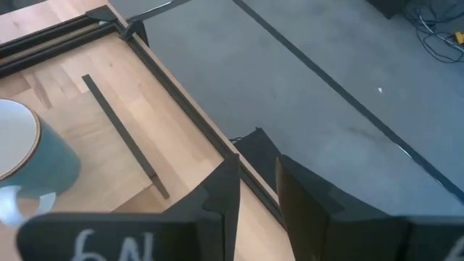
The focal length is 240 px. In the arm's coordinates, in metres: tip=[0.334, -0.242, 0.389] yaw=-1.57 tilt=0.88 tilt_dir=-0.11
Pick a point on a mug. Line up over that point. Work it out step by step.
Mug: pixel (39, 159)
Where the gripper would land: (209, 239)
Error right in the image ≈ -0.191 m
Error up in the image ≈ 0.053 m
Image right, in the arm's axes = (cos(yaw), sin(yaw)) = (cos(-1.57), sin(-1.57)) = (0.001, -1.000)
Image up, in the arm's axes = (-sin(yaw), cos(yaw)) = (1.000, 0.001)
Move = error right × image right + error up × image up = -0.191 × (0.001, -1.000) + 0.053 × (1.000, 0.001) = (0.053, 0.191) m
Target = tip + move = (0.334, -0.242) + (0.053, 0.191) = (0.387, -0.051) m
Length of the move = √(0.053² + 0.191²) = 0.198 m
Already lined up (within 0.02 m)? 0.198 ≥ 0.02, so no
